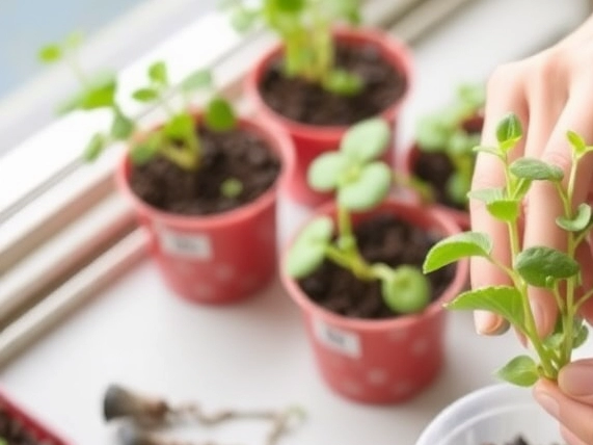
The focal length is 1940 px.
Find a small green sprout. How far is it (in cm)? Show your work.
Pixel: (536, 257)
Edge pixels: (513, 114), (538, 378)
Size in pixels = √((538 − 513)² + (378 − 114)²) = 265 px
Actual size ≈ 10.0 cm
Distance = focal length × actual size ÷ size in pixels = 1940 × 10.0 ÷ 265 = 73.2 cm
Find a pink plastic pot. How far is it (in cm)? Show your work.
Pixel: (381, 340)
Edge pixels: (353, 399), (430, 212)
Size in pixels = √((430 − 353)² + (399 − 212)²) = 202 px
Actual size ≈ 9.5 cm
Distance = focal length × actual size ÷ size in pixels = 1940 × 9.5 ÷ 202 = 91.2 cm
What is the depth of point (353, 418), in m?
0.924
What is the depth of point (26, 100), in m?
0.983
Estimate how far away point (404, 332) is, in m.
0.894
